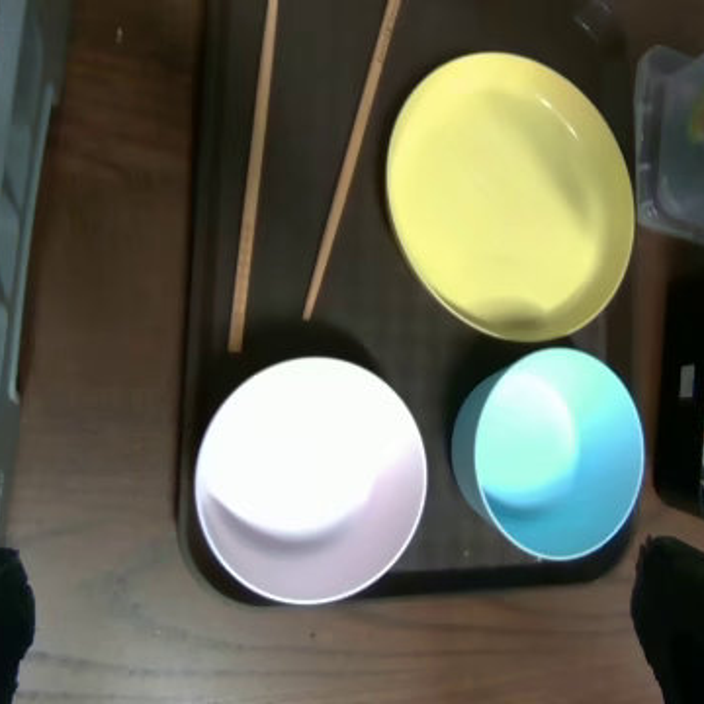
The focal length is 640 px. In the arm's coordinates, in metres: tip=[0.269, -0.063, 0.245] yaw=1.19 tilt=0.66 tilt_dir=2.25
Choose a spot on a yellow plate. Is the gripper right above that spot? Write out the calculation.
Yellow plate: pixel (509, 194)
Spot straight below the gripper: (146, 465)
Error right in the picture ~ 0.223 m
Error up in the picture ~ 0.172 m
Picture right, in the arm's axes = (cos(yaw), sin(yaw)) = (cos(1.19), sin(1.19)) = (0.372, 0.928)
Picture up, in the arm's axes = (-sin(yaw), cos(yaw)) = (-0.928, 0.372)
Move = error right * picture right + error up * picture up = 0.223 * (0.372, 0.928) + 0.172 * (-0.928, 0.372) = (-0.077, 0.271) m
Target = tip + move = (0.269, -0.063) + (-0.077, 0.271) = (0.192, 0.208) m
Length of the move = sqrt((-0.077)**2 + 0.271**2) = 0.282 m
Lined up (within 0.02 m)? 0.282 >= 0.02, so no
